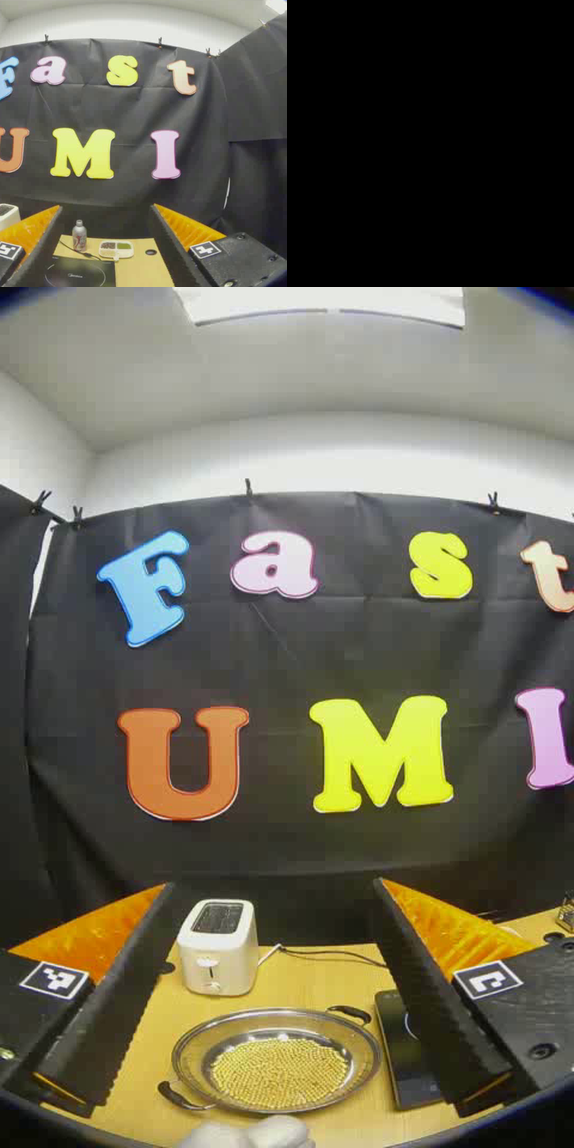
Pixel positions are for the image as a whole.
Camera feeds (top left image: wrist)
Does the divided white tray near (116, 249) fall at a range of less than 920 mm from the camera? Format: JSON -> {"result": true}
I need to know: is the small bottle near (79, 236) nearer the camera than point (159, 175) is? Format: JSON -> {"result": true}
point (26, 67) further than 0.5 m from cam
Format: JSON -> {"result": true}
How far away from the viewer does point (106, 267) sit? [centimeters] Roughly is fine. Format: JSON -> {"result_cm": 46}
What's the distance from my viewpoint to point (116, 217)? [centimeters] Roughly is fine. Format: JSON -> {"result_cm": 89}
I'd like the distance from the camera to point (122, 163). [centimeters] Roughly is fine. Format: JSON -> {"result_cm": 95}
